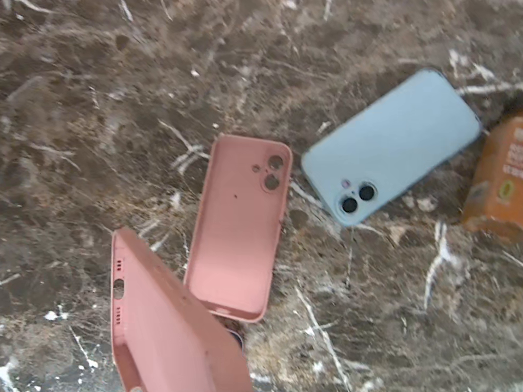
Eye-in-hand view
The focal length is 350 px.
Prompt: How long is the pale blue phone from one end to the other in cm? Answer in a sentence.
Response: It's about 15 centimeters long.

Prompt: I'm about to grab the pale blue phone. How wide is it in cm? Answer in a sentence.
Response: That'd be about 8 centimeters.

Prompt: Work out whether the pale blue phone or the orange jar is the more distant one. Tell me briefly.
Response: The pale blue phone, I'd say.

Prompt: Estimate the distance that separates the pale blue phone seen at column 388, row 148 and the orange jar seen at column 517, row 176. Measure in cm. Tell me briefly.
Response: ~9 centimeters

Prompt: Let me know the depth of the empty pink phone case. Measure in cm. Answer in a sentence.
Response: It's 14 centimeters away.

